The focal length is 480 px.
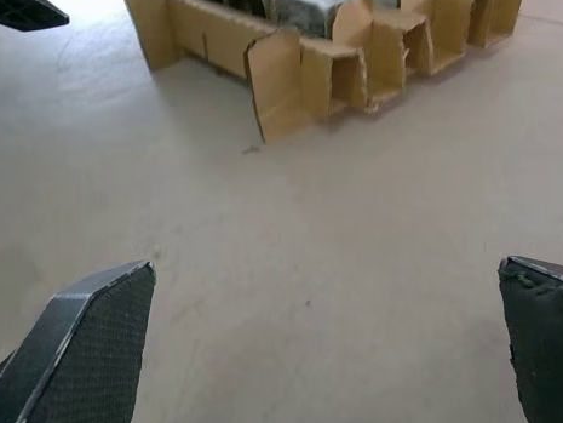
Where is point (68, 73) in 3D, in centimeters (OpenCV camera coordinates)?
(-14.9, -9.6, 33.7)

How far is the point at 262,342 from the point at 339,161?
97mm

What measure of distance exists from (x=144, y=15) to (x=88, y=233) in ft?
0.533

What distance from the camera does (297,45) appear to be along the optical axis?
21.6 cm

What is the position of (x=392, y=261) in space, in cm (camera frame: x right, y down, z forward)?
(3.7, 1.7, 15.9)

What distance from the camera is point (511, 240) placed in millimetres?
158

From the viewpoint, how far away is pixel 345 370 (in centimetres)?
13.0

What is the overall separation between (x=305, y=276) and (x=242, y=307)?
24 mm

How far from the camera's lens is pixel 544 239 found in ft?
0.514

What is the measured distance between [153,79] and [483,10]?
0.197 meters

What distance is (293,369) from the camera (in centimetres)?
13.3

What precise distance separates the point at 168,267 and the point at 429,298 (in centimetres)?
9.1

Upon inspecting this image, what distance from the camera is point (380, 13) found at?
23.9cm

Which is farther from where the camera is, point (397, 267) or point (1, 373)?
point (397, 267)

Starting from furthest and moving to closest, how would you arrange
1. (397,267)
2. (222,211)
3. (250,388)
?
(222,211) > (397,267) > (250,388)

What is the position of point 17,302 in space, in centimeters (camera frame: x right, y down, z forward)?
(-9.6, 3.3, 17.0)

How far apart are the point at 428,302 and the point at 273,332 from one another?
48 millimetres

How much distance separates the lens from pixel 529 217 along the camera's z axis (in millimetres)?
165

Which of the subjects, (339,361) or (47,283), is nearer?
(339,361)

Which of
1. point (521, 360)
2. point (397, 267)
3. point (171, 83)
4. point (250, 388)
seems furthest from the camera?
point (171, 83)

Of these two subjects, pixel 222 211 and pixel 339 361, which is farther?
pixel 222 211

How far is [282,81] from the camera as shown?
0.219 meters

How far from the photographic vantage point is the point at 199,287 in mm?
163
